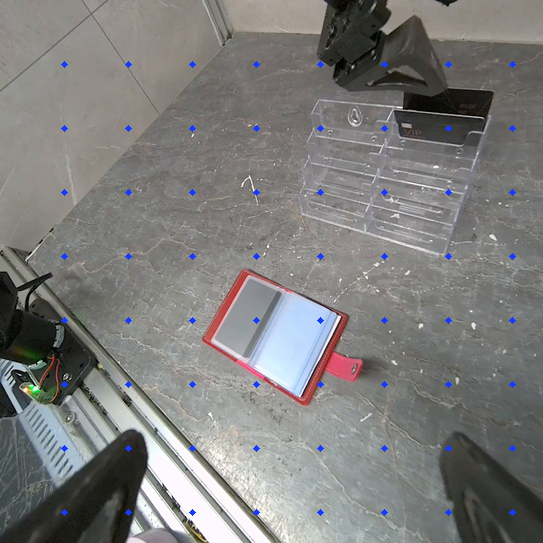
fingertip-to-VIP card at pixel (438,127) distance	13.5 in
